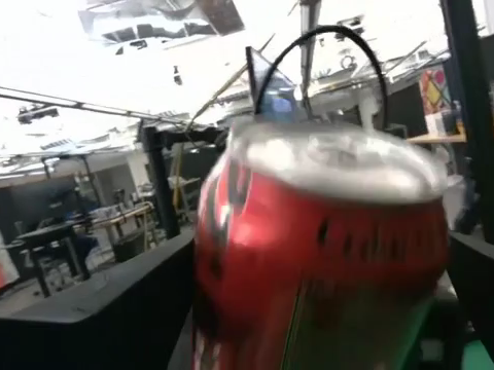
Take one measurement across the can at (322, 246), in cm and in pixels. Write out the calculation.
Actual size ≈ 6.1 cm
Endpoints: (196, 246), (446, 246)
Size in pixels = 446 − 196 = 250 px
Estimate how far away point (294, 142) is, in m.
0.085
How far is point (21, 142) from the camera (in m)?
4.379
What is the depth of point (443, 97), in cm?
404.7
